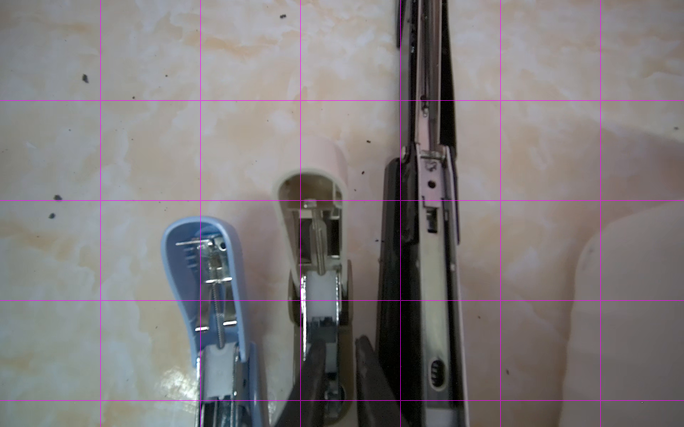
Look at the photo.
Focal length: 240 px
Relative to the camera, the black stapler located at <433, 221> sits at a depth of 10.3 cm.
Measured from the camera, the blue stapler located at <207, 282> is 10.4 cm away.
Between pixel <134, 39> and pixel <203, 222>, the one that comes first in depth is pixel <203, 222>.
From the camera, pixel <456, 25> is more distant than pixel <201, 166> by 2.5 cm.
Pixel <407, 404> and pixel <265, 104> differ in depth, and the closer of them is pixel <407, 404>.
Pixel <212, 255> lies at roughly 10.3 cm from the camera.
